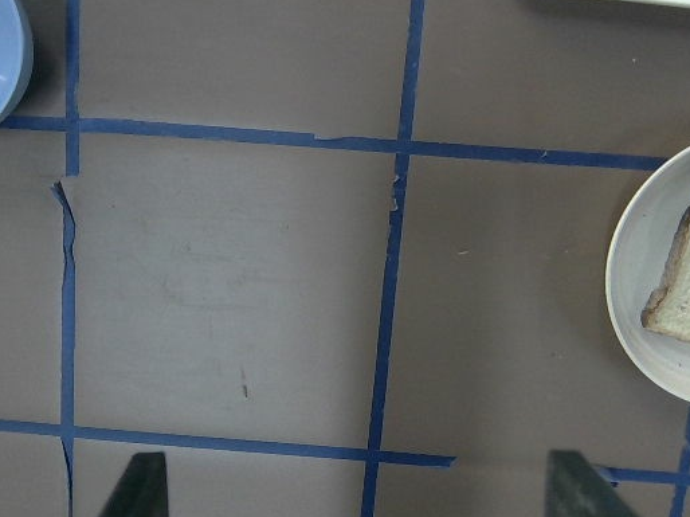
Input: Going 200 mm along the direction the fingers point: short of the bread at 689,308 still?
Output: yes
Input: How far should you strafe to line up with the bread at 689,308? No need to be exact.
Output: Should be 259 mm to the right.
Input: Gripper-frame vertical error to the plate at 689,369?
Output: Go 69 mm down.
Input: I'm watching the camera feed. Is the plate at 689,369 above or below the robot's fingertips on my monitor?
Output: In the image, the plate at 689,369 is above the robot's fingertips.
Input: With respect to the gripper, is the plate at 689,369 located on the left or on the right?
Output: Right, that's it.
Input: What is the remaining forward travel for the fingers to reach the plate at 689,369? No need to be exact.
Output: Looks like 294 mm.
